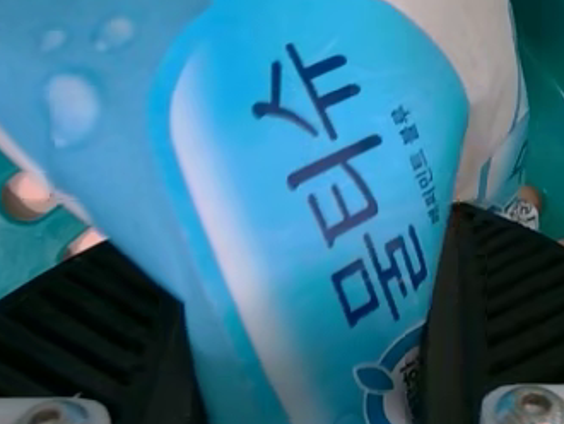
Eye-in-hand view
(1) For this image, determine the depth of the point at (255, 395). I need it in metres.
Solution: 0.098 m
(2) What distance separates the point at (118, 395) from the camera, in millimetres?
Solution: 82 mm
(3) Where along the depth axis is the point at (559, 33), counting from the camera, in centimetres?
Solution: 13.9 cm
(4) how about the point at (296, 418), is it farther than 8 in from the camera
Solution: No
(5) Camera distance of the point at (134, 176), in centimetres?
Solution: 9.1 cm
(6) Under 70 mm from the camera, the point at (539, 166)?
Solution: No
